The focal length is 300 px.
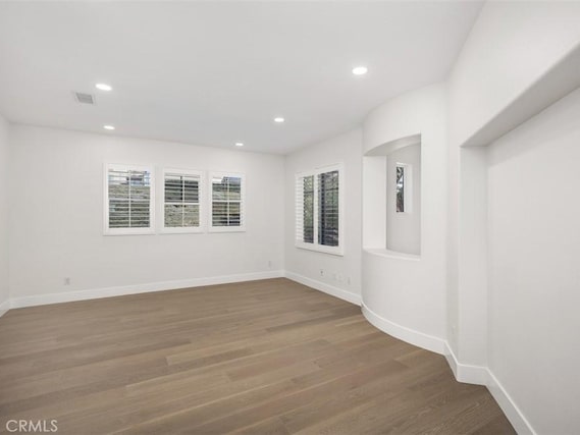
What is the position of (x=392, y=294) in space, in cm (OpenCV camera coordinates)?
(119, 89, 339)

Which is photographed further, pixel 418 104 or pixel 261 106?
pixel 261 106

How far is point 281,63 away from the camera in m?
2.67

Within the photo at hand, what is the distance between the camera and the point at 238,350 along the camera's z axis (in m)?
3.07

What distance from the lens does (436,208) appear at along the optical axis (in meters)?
2.95

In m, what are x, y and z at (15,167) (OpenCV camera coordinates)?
(-4.07, -0.74, 4.62)

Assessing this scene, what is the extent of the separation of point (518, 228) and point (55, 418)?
3.34 meters

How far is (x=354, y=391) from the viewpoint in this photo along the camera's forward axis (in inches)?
90.8

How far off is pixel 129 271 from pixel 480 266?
5325 millimetres

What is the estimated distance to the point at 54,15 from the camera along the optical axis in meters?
2.11

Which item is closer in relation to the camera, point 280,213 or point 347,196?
point 347,196

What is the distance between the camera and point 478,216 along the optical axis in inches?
95.2

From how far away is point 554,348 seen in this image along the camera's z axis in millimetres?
1510

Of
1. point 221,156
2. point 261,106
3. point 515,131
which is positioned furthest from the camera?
point 221,156

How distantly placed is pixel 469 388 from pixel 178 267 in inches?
195

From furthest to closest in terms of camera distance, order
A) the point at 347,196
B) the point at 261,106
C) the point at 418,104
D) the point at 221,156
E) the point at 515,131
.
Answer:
the point at 221,156
the point at 347,196
the point at 261,106
the point at 418,104
the point at 515,131

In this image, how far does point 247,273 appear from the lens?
642cm

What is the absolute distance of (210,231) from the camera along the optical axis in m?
6.05

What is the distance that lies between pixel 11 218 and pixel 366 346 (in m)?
5.30

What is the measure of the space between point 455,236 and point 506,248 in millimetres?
494

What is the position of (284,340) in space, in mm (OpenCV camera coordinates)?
(-50, 1360, 3297)

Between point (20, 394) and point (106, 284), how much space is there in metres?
3.05
